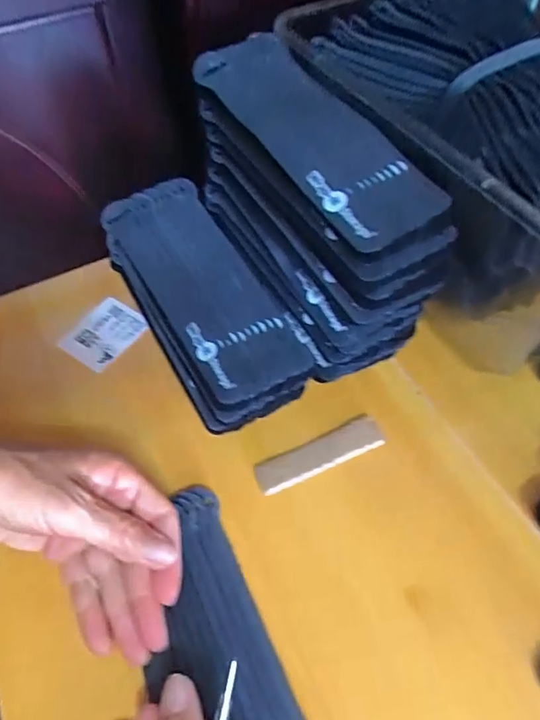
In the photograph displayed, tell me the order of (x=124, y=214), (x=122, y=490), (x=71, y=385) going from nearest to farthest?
(x=122, y=490)
(x=124, y=214)
(x=71, y=385)

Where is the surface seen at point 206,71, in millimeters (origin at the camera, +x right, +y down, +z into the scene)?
(-46, -207, 351)

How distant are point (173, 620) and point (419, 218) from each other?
0.25 metres

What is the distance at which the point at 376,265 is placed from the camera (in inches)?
10.72

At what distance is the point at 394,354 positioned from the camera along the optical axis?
1.183 ft

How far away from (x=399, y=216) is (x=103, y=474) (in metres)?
0.21

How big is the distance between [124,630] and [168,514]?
0.198ft

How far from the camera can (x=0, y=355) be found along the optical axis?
1.890 feet

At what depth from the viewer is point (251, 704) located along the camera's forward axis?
244 millimetres

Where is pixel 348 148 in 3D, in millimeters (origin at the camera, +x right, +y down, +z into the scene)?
(51, -137, 317)

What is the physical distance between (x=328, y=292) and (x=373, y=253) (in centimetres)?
5.5

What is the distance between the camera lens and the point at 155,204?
395mm

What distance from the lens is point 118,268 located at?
417mm

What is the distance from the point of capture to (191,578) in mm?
277

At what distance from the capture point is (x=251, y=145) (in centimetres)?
31.6

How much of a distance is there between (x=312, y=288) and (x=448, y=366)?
0.12 metres

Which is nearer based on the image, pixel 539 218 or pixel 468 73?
pixel 539 218

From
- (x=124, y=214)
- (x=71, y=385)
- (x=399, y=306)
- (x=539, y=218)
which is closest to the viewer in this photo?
(x=539, y=218)

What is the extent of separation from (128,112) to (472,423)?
533 millimetres

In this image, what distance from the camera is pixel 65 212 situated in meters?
0.49

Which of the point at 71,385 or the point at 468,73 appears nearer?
the point at 468,73

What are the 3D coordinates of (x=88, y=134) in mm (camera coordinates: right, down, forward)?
(-244, -302, 657)

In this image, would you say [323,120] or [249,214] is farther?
[249,214]
